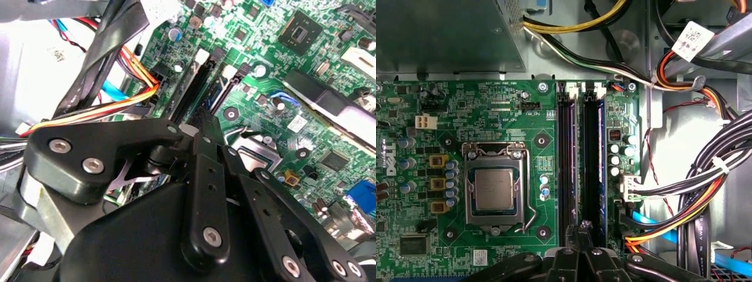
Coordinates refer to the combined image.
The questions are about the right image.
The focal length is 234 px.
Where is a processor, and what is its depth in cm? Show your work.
Location: (495, 189)
Opposite edges: (493, 169), (493, 210)
Apparent size = 210 − 169 = 41 px
Physical size ≈ 3.2 cm
Depth = focal length × physical size ÷ apparent size = 234 × 3.2 ÷ 41 = 18.3 cm
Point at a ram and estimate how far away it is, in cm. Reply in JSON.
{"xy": [601, 159], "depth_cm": 17.3}
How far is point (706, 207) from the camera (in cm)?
14.5
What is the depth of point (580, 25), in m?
0.16
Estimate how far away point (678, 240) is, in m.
0.15
